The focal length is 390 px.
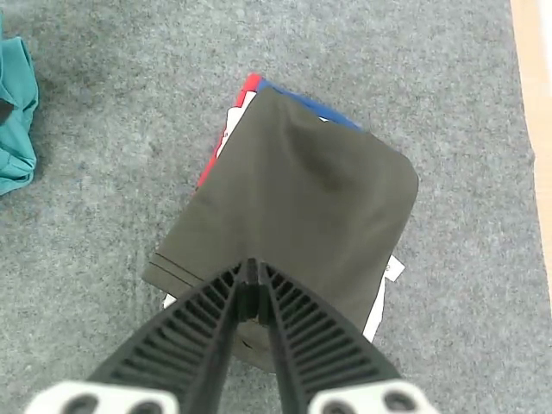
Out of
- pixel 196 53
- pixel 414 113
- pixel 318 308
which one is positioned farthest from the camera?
pixel 414 113

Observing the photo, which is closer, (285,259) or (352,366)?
(352,366)

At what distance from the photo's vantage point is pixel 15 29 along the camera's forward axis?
0.954 feet

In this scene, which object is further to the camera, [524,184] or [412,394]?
[524,184]

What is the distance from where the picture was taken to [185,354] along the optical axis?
0.087 meters

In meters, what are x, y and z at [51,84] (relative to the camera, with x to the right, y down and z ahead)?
(-0.175, -0.093, 0.293)

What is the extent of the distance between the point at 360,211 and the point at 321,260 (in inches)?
1.77

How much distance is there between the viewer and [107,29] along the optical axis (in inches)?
12.18

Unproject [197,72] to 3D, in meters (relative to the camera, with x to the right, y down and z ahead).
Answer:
(-0.072, -0.114, 0.327)

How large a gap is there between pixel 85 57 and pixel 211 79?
97 mm

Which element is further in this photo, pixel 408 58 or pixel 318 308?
pixel 408 58

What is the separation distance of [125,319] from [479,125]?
1.282 feet

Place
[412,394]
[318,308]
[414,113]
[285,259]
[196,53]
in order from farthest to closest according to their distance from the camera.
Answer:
[414,113] > [196,53] > [285,259] > [318,308] > [412,394]

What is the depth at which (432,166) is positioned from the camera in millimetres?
394

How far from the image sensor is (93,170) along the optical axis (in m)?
0.293

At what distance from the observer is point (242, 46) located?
343mm

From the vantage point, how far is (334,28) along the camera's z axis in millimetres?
374

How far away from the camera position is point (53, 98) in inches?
11.51

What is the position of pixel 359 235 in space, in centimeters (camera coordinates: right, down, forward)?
(5.2, 1.9, 27.2)

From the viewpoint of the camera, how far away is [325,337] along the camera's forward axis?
0.308 ft

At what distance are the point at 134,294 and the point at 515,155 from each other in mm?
409

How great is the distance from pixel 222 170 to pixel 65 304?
14.5 centimetres

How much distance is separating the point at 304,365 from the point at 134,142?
26.5cm
